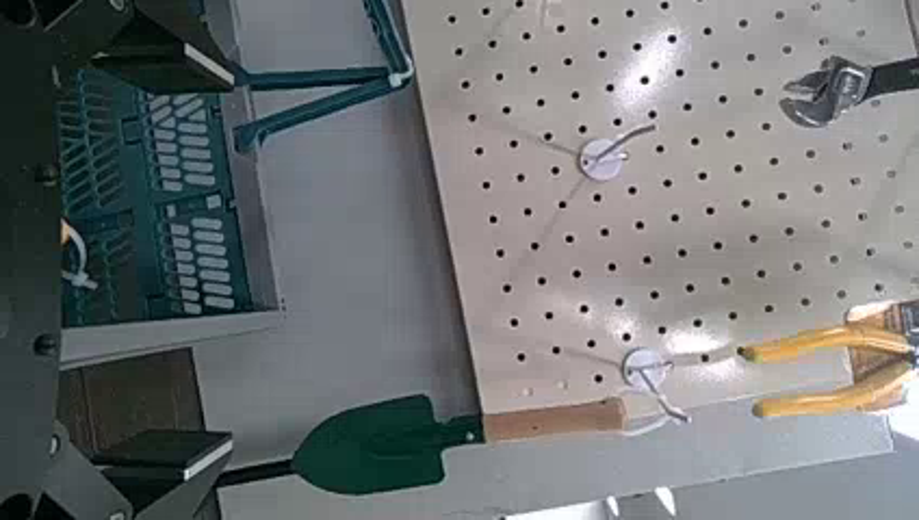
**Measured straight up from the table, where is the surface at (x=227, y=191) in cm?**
12.4 cm

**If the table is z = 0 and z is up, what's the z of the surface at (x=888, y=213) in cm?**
2.8 cm

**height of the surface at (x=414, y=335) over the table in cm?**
0.0 cm

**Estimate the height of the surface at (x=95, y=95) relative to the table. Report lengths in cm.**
11.9 cm

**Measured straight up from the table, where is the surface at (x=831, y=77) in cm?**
12.2 cm

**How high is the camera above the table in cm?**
41.9 cm

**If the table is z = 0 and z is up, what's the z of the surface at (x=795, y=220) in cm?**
2.8 cm

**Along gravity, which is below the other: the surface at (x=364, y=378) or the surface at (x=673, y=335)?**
the surface at (x=364, y=378)

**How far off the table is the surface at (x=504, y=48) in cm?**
3.0 cm

